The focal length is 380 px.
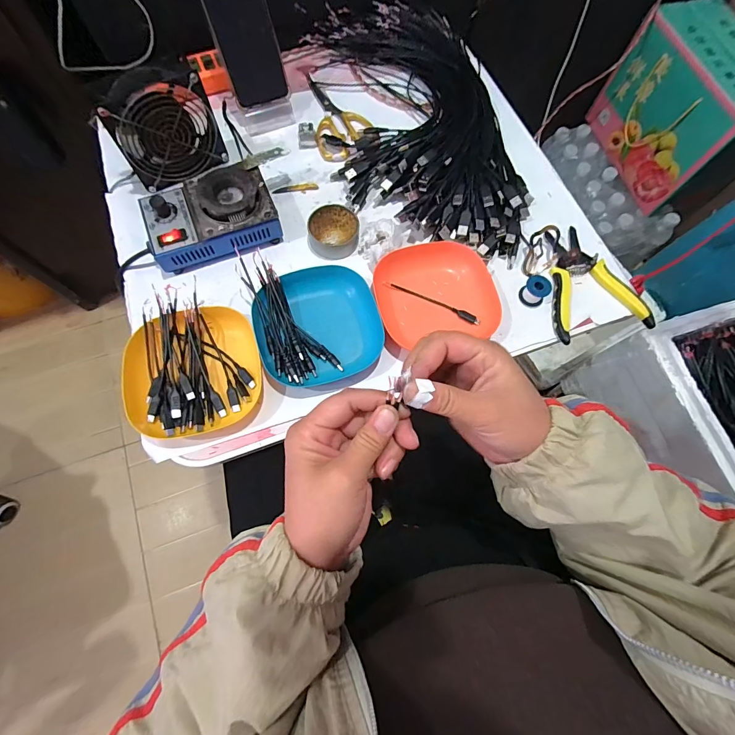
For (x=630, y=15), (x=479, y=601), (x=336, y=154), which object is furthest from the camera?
(x=630, y=15)

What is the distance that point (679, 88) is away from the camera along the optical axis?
28.49 inches

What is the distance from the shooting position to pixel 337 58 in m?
0.59

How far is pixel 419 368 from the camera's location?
0.25 m

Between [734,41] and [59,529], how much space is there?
169.0 centimetres

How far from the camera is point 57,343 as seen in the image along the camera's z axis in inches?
37.76

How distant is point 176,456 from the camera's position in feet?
1.29

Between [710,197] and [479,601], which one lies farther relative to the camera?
[710,197]

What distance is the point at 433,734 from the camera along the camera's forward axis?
194 millimetres

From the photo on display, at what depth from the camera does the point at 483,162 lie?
1.637 ft

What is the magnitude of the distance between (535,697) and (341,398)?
0.19 meters

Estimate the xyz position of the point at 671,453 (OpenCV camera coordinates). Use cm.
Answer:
(40.2, 11.3, 49.8)

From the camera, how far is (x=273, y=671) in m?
0.21

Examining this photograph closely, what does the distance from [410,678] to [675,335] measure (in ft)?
1.64

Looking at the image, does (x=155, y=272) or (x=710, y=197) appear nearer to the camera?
(x=155, y=272)

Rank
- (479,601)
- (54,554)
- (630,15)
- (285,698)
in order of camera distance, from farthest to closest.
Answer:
(54,554) → (630,15) → (479,601) → (285,698)

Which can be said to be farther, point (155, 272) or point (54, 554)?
point (54, 554)

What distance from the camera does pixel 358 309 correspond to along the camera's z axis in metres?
0.44

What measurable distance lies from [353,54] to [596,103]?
667mm

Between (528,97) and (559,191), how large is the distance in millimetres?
415

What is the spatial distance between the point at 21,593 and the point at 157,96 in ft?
3.19

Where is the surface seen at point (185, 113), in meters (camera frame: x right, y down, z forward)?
(-0.220, -0.307, 0.454)

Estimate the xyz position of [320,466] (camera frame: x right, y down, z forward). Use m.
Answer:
(-0.031, 0.065, 0.245)
